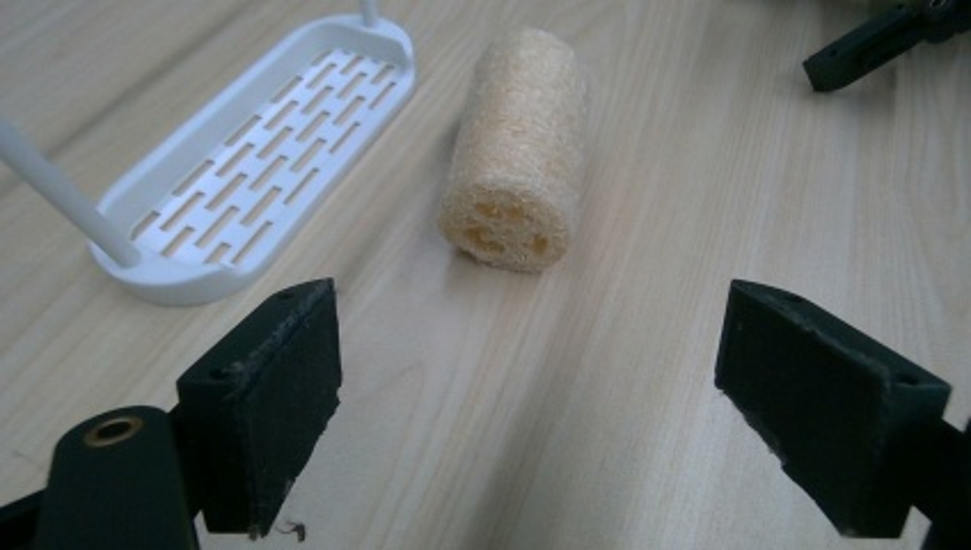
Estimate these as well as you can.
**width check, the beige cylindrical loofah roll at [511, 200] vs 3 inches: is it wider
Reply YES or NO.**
NO

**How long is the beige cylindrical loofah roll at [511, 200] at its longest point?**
3.4 inches

